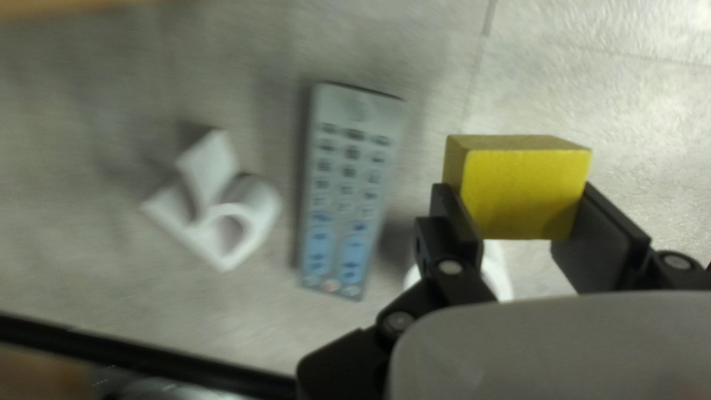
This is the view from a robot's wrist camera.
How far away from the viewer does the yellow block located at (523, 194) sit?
14.0 centimetres
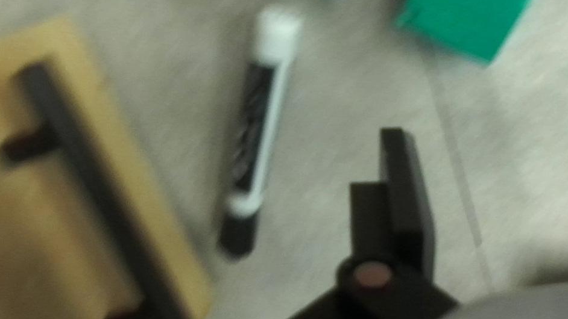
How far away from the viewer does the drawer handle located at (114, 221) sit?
24.0 centimetres
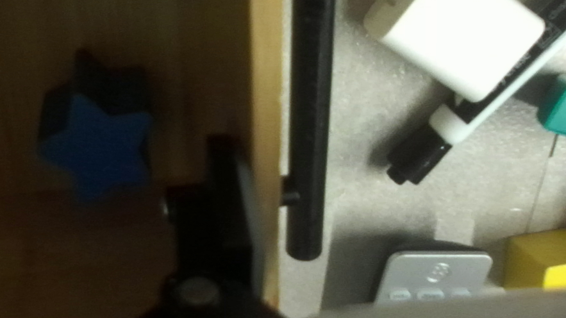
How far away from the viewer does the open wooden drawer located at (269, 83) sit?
12.7 centimetres
